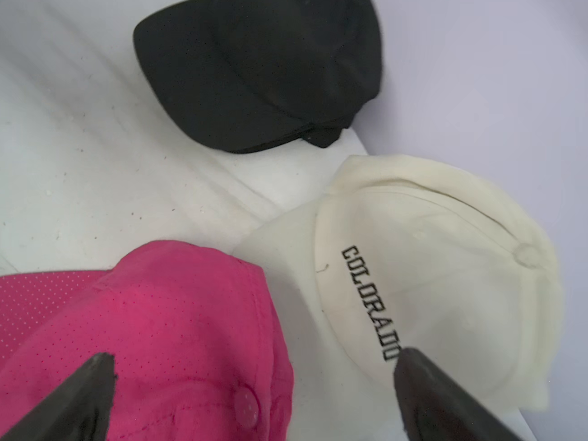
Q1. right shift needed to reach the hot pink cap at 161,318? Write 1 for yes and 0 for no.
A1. 0

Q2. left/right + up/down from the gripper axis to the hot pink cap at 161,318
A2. 5.0 cm to the left / 4.1 cm down.

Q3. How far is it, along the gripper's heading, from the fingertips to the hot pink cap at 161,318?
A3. 5.5 cm.

